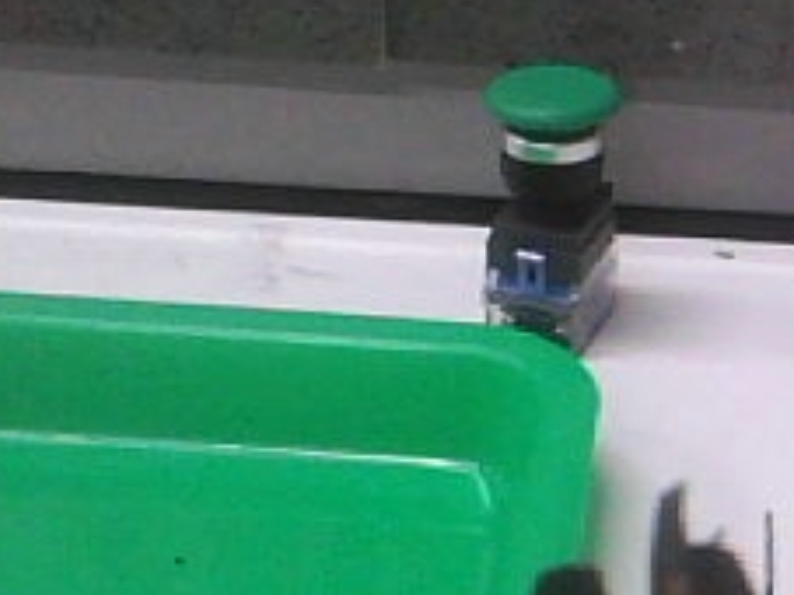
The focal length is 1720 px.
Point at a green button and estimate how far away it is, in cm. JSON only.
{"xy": [540, 103], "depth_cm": 46.8}
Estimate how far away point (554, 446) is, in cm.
40.5
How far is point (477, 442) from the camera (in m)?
0.44
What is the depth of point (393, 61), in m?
0.54
